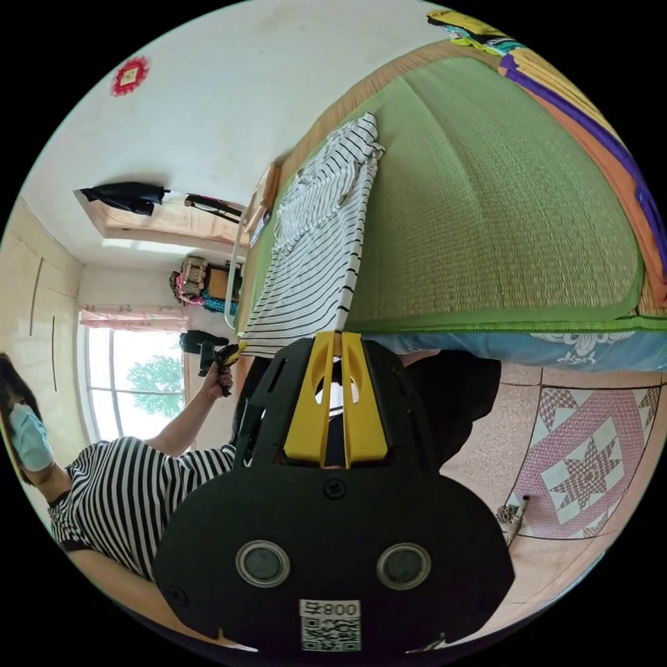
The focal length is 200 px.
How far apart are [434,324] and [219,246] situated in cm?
276.4

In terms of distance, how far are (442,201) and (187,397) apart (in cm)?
405.9

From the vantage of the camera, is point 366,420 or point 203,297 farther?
point 203,297

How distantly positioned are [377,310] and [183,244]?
273.0 cm

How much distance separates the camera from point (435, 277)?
23.5 cm

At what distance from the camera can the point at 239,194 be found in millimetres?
1179

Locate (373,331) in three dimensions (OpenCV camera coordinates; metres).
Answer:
(0.061, -0.013, 0.322)

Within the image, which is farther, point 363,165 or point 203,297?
point 203,297

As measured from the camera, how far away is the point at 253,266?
3.554ft

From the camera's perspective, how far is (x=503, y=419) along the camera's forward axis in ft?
1.813

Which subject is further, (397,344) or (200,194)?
(200,194)

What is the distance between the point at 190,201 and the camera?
1108 mm

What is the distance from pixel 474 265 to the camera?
0.626ft

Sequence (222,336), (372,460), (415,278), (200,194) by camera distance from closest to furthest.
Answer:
(372,460), (415,278), (200,194), (222,336)

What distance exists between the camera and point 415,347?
29.4 cm

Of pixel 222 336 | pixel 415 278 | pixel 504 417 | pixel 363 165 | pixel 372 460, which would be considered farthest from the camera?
pixel 222 336

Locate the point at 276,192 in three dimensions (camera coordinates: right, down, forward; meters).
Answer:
(-0.351, -0.853, 0.908)

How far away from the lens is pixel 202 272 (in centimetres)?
219.2

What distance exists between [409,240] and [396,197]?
0.333ft

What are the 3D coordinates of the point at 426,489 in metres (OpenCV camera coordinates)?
(0.027, 0.044, 0.044)

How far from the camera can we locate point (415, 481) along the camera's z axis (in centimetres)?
4.6

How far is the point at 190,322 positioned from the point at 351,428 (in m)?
3.661
